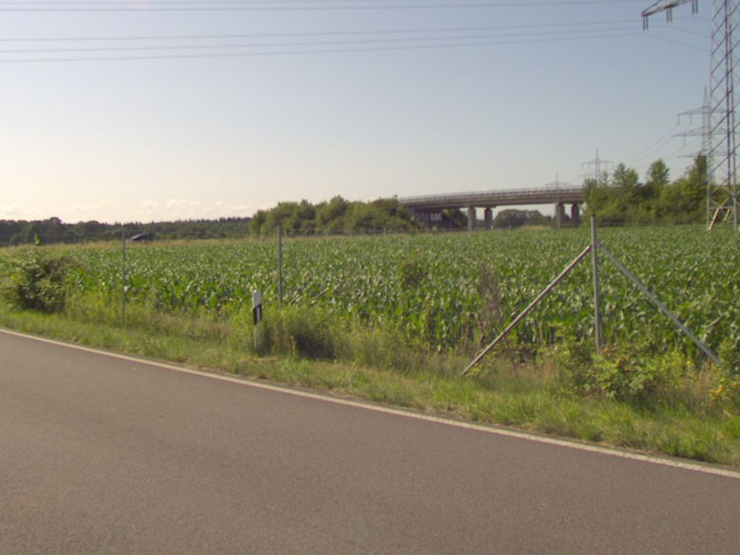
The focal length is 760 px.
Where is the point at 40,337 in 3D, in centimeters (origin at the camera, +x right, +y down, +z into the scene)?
(-604, 107, 1393)

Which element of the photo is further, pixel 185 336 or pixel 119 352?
pixel 185 336

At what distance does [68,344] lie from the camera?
42.7 ft

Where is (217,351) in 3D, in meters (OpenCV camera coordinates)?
(-2.30, 1.08, 11.58)

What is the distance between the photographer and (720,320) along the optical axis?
11041 mm

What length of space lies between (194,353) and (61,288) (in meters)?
7.31

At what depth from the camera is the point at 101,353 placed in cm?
1188

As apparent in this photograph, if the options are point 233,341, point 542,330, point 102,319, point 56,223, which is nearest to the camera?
point 233,341

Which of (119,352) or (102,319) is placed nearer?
(119,352)

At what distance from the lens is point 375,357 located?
33.1 feet

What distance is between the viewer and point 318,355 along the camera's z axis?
10.6m

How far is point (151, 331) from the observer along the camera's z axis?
556 inches

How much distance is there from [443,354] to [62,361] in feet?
17.8

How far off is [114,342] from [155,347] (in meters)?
1.38

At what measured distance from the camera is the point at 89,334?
526 inches

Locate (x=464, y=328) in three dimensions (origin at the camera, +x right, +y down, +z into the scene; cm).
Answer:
(167, 87, 1370)

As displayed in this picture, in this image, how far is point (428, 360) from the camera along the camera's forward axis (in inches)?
371

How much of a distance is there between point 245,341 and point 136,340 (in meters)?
1.83

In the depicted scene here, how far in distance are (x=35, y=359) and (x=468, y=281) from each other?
51.2 ft

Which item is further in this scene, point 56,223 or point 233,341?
point 56,223

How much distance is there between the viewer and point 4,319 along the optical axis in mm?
16344

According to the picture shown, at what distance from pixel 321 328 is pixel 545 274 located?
1416 cm

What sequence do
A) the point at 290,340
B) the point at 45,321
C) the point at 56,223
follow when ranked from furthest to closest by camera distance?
the point at 56,223 → the point at 45,321 → the point at 290,340
